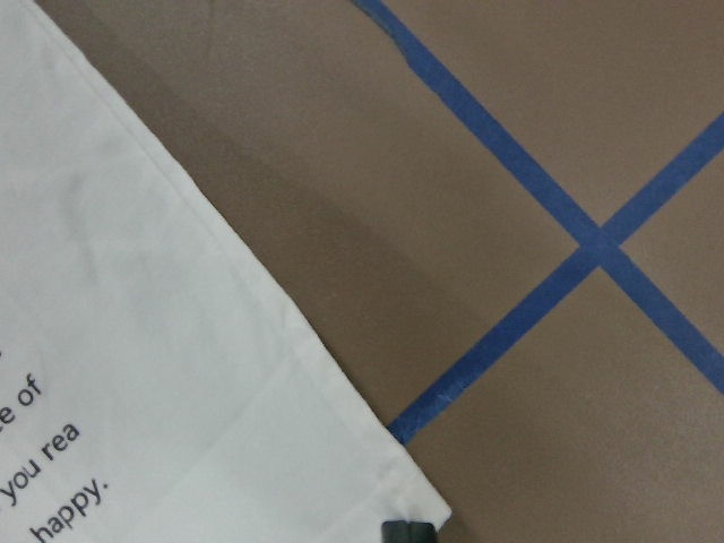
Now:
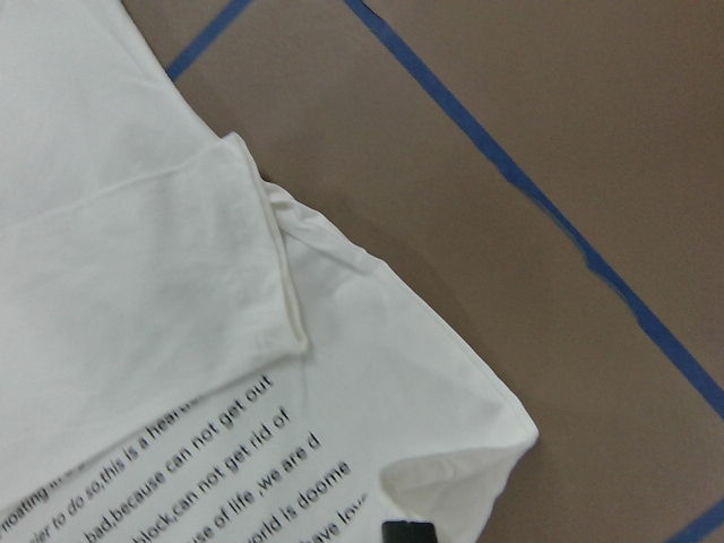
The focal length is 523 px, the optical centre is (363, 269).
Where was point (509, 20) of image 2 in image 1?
out of view
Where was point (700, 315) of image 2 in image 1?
[489, 48]
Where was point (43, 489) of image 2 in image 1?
out of view
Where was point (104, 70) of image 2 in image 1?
out of view
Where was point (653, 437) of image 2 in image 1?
[435, 221]
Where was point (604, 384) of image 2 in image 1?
[367, 153]
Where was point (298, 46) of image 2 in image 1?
out of view
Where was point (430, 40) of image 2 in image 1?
out of view
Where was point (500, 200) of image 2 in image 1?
out of view
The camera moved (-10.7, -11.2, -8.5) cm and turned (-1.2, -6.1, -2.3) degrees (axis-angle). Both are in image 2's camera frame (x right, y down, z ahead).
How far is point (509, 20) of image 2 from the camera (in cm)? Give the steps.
In image 1: out of view, so can't triangulate
Estimated depth ≈ 29.7 cm
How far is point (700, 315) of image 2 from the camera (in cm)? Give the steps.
In image 1: (489, 48)
Lens distortion: small
With the camera's turn undone = (489, 48) rotated by (1.2, 6.1, 2.3) degrees = (561, 34)
Parallax in y = 34 - 315 = -281 px
Pixels from centre = 34 - 269 = -235 px
Depth = (focal length · move down - pixels from centre · move ahead) / parallax = (523 · (-11.2) - (-235) · (-8.5)) / (-281) = (-5857.6 - 1997.5) / (-281) = -7855.1 / (-281) = 28.0 cm
